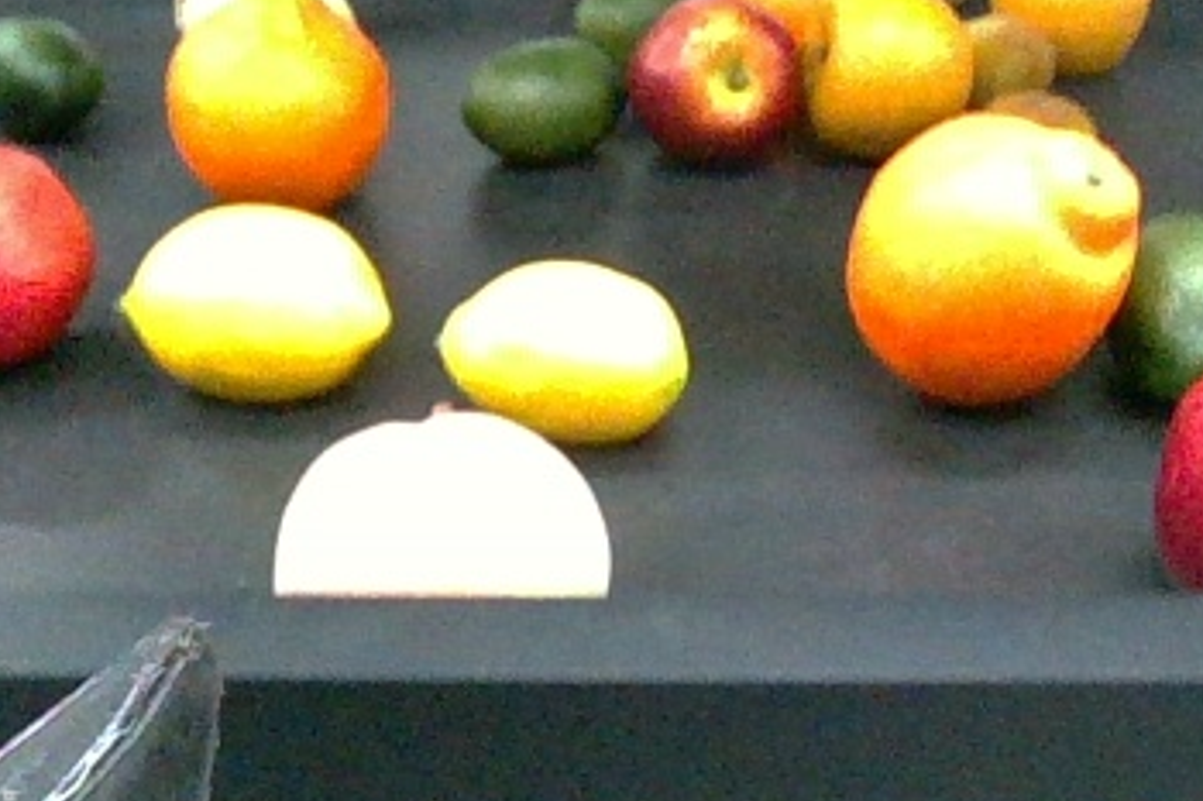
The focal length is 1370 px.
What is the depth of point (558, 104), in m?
0.644
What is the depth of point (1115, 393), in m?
0.481
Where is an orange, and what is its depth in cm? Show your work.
Pixel: (1001, 228)
Edge pixels: (853, 228), (1123, 296)
Apparent size = sqrt((1123 - 853)^2 + (296 - 228)^2) = 278 px
Physical size ≈ 9.1 cm
Depth = focal length * physical size / apparent size = 1370 * 9.1 / 278 = 44.8 cm
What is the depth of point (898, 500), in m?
0.433
